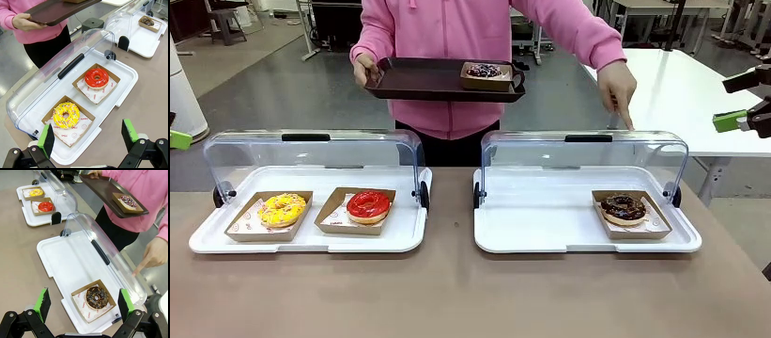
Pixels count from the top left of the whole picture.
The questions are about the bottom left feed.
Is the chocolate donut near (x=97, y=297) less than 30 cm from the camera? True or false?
False.
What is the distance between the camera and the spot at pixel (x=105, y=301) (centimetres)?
~46.7 cm.
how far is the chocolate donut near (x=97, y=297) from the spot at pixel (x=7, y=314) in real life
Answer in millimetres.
~426 mm.
